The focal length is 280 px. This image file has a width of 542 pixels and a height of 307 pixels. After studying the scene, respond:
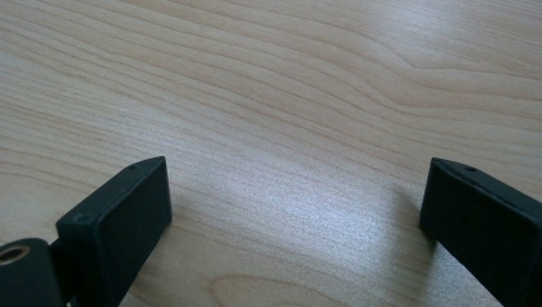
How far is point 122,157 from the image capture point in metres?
0.11

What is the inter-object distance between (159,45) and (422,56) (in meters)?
0.13

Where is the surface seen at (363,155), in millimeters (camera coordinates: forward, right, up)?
(111, 37, 0)

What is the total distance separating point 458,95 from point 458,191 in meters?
0.07

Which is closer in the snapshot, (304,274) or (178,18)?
(304,274)

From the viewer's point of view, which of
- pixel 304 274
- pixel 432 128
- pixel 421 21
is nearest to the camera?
pixel 304 274

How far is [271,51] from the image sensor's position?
0.443ft

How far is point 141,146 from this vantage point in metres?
0.11

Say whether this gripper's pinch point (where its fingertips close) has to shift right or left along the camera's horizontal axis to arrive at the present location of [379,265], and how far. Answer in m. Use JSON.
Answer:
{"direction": "right", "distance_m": 0.028}

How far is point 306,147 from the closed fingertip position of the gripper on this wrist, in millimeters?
12

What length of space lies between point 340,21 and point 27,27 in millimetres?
163

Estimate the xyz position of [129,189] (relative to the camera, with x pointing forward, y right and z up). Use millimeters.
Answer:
(68, -34, -9)

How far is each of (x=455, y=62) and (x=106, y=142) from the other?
6.37 inches

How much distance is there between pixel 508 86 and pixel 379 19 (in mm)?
67

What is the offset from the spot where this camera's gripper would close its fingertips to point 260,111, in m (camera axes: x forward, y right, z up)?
(0.008, -0.013, 0.027)

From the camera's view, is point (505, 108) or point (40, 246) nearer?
point (40, 246)

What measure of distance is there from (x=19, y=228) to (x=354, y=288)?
0.394 ft

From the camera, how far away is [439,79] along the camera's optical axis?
0.414 feet

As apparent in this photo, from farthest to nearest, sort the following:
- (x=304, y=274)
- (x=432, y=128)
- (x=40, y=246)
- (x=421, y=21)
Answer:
(x=421, y=21), (x=432, y=128), (x=304, y=274), (x=40, y=246)

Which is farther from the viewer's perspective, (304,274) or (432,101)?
(432,101)

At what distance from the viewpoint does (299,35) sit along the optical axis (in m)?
0.14

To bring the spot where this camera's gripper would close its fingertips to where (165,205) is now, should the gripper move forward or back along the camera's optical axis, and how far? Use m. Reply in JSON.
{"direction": "back", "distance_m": 0.028}

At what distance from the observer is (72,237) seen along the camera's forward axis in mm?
56

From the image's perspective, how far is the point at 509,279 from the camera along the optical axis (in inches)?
2.38

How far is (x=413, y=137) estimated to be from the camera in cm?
11.4

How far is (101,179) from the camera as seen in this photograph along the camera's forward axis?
0.11 metres

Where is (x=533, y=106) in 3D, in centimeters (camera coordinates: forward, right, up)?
(11.9, 11.4, 2.1)
